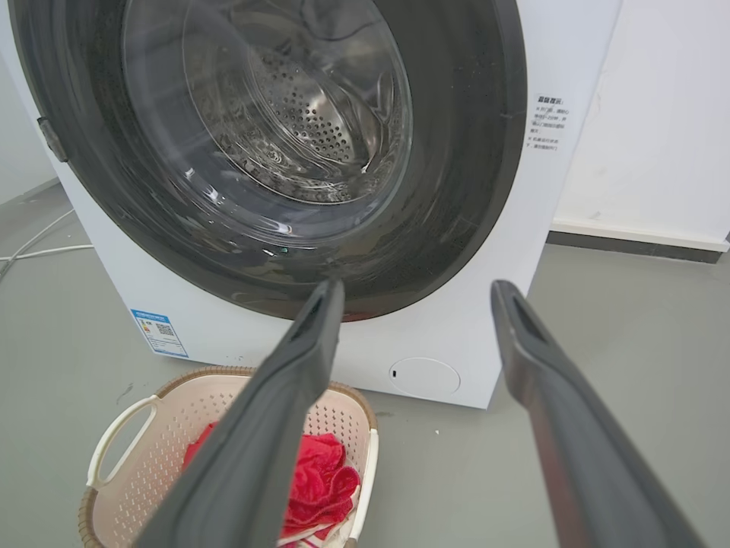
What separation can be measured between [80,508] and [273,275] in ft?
1.045

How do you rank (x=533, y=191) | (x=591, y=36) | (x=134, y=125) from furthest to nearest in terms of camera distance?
(x=134, y=125) → (x=533, y=191) → (x=591, y=36)

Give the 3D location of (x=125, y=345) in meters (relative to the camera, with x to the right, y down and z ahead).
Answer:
(-0.477, 0.143, 0.807)

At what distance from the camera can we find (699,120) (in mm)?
744

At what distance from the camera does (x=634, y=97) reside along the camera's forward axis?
75.9 centimetres

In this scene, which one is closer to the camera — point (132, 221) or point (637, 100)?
point (132, 221)

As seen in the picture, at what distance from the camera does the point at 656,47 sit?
2.260 feet

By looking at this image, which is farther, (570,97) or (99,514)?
(99,514)

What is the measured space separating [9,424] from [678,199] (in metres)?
1.479

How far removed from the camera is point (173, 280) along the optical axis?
1.922ft

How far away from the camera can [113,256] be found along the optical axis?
0.588 m

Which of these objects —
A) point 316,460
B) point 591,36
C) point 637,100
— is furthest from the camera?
point 637,100

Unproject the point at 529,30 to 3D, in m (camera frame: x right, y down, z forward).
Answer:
(0.131, -0.195, 0.283)

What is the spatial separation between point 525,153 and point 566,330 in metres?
0.585

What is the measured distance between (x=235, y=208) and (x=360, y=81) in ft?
0.707

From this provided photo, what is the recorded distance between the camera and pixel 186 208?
0.475 m

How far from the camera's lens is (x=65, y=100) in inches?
16.03

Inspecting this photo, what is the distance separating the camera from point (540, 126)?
1.063 feet

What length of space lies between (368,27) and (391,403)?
571 millimetres

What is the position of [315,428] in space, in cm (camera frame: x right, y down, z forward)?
(-7.5, 23.7, 59.2)

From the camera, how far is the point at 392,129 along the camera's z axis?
374 mm

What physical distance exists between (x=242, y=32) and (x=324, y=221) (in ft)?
0.675
